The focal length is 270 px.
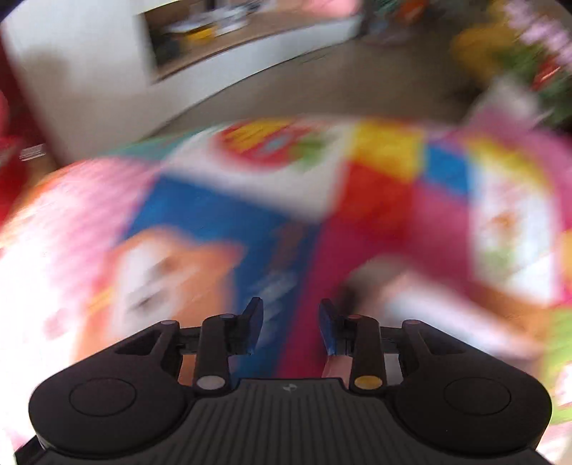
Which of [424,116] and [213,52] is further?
[424,116]

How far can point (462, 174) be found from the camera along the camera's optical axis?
314 millimetres

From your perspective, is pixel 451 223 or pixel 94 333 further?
pixel 451 223

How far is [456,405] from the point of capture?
0.140ft

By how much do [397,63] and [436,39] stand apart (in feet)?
5.183

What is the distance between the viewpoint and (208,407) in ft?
0.157

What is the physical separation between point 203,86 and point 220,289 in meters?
1.157

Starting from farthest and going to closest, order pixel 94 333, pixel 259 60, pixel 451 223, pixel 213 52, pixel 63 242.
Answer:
pixel 259 60 > pixel 213 52 > pixel 451 223 > pixel 63 242 > pixel 94 333

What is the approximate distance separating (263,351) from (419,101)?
1676 mm

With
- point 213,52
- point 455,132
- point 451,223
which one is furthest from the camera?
point 213,52

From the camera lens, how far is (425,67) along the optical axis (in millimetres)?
1612

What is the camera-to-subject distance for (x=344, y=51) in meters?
1.516

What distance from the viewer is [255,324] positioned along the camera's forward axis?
0.108 metres

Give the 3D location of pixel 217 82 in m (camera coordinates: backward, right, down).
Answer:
(-1.083, -0.348, -0.759)

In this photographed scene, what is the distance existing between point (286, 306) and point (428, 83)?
6.523 ft

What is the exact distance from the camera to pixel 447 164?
31.8 centimetres

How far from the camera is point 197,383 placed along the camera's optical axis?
55mm

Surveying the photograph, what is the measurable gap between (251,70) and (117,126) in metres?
0.749

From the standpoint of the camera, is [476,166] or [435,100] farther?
[435,100]

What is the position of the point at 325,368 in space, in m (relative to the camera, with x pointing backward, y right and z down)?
(-0.205, 0.030, 0.107)

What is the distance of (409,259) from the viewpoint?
263 millimetres

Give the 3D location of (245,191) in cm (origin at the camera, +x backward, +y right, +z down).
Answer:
(-27.4, -4.6, -5.2)

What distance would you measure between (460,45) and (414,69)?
22.01 inches
